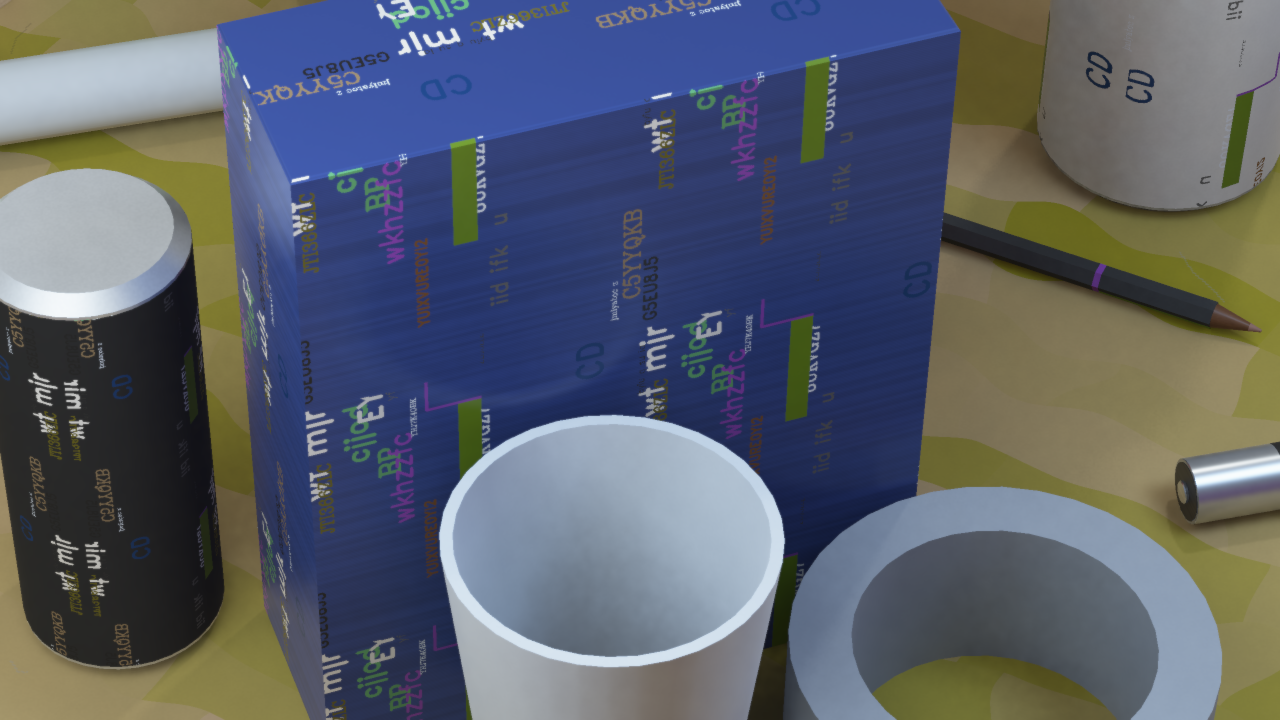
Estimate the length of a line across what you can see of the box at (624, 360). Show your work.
True span ≈ 16.9 cm
Edge pixels: (244, 360), (928, 360)
Apparent span = 928 - 244 = 684 px
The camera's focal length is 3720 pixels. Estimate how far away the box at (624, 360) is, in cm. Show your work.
Depth = focal length · true span / apparent span = 3720 · 16.9 / 684 = 91.9 cm
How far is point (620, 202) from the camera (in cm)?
85.2
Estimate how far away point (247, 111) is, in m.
0.841
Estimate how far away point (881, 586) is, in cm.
94.3
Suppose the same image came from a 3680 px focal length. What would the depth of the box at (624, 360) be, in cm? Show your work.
Depth = focal length · true span / apparent span = 3680 · 16.9 / 684 = 90.9 cm
